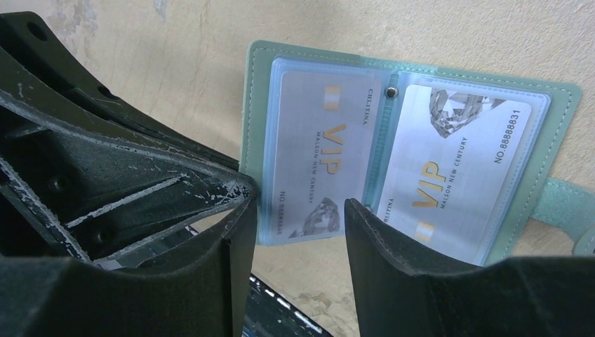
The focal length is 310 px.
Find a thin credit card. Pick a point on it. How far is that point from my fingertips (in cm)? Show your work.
Where the fingertips would meet: pixel (299, 204), depth: about 15.0 cm
Thin credit card: pixel (321, 147), depth: about 14.9 cm
Ahead = object depth - fingertip depth = 14.9 - 15.0 = -0.1 cm
Right of the fingertips: about 1.0 cm
Down from the fingertips: about -2.8 cm
Distance = sqrt(ahead^2 + right^2 + down^2) = sqrt((-0.1)^2 + 1.0^2 + (-2.8)^2) = 3.0 cm
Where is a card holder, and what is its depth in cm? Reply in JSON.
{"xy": [550, 98], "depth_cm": 12.7}
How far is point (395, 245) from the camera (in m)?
0.088
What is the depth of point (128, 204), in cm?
13.6
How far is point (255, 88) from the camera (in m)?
0.129
